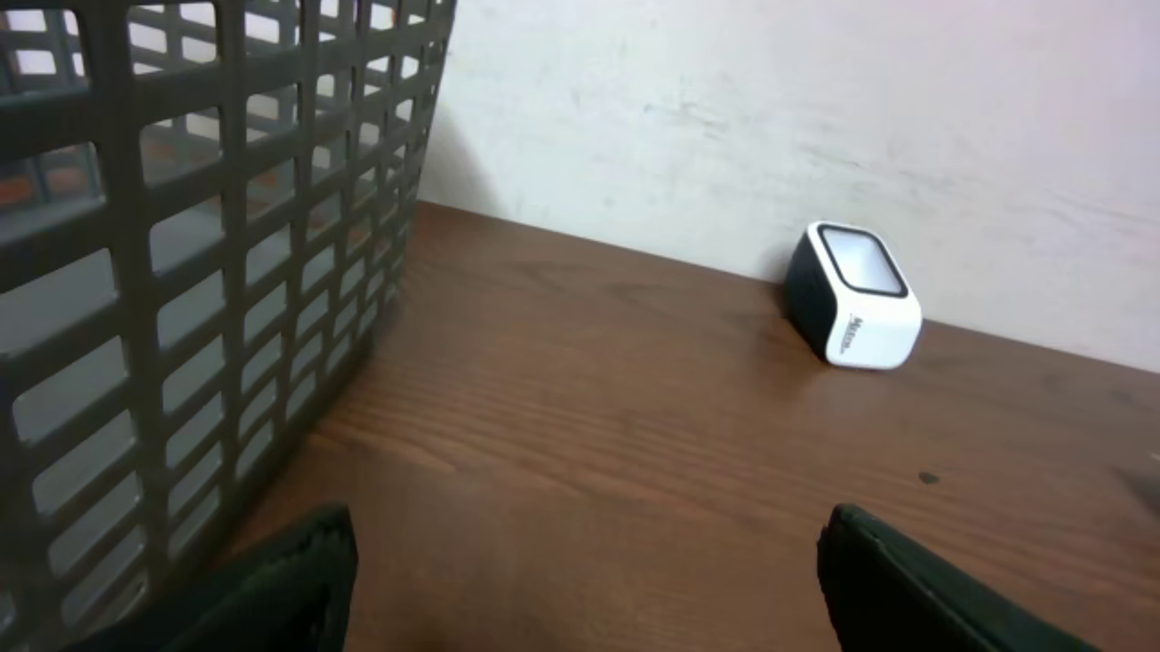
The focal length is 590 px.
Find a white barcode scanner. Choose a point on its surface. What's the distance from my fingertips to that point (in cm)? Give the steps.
Where the fingertips would meet: pixel (578, 535), depth ≈ 9.5 cm
White barcode scanner: pixel (856, 310), depth ≈ 48.4 cm
Ahead = object depth - fingertip depth = 48.4 - 9.5 = 38.9 cm
Right of the fingertips ≈ 22.5 cm
Down from the fingertips ≈ -4.8 cm
Straight-line distance = sqrt(ahead^2 + right^2 + down^2) = sqrt(38.9^2 + 22.5^2 + (-4.8)^2) = 45.2 cm
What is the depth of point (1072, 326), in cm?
64.3
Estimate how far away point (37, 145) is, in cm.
9.9
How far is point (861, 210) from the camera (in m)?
0.59
